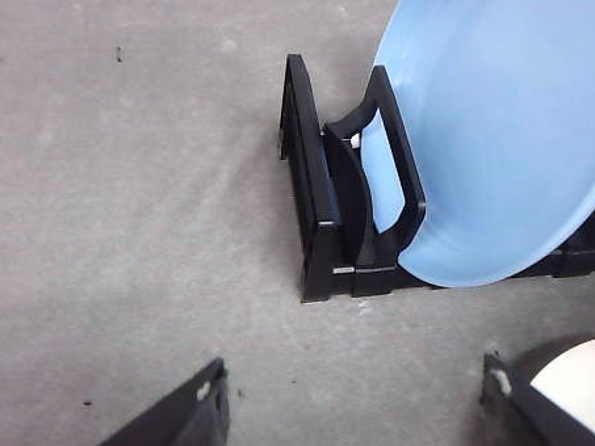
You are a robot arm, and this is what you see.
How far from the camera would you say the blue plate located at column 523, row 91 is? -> About 12 inches
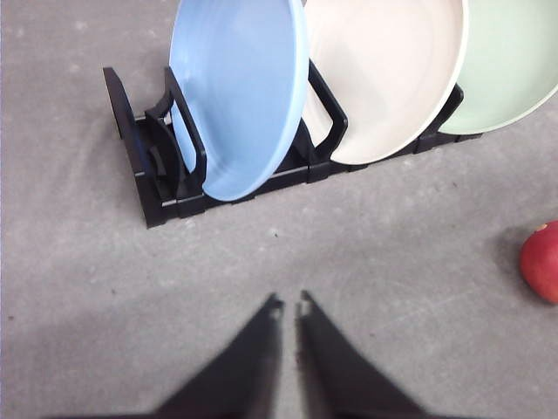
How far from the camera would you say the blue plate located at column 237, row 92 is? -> About 14 inches
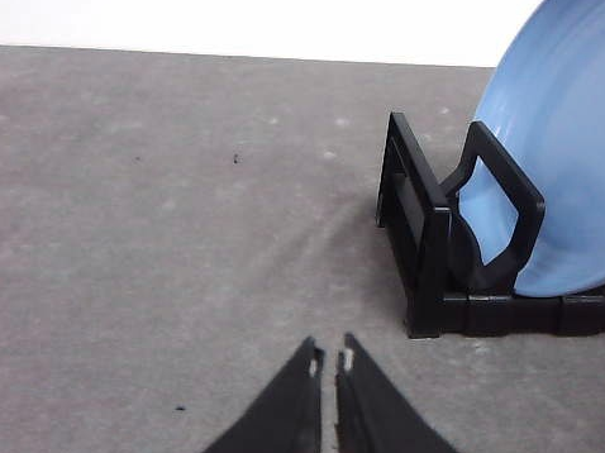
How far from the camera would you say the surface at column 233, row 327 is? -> About 12 inches
